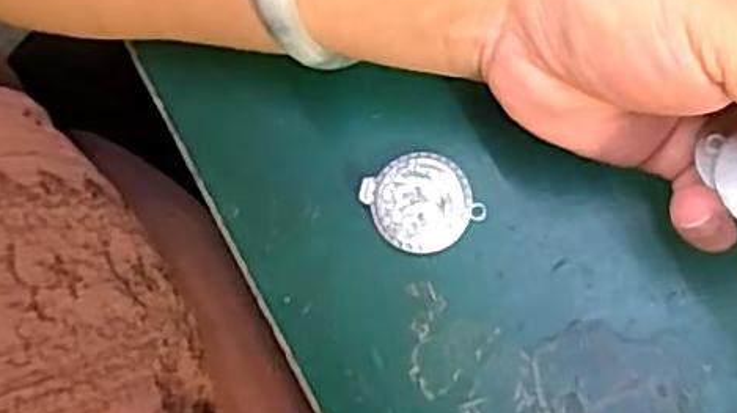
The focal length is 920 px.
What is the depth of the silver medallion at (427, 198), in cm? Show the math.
Edges: (394, 158), (447, 251)
True size ≈ 3.2 cm
Size in the image = sqrt((447 - 394)^2 + (251 - 158)^2) = 107 px
Distance = focal length * true size / size in the image = 920 * 3.2 / 107 = 27.5 cm
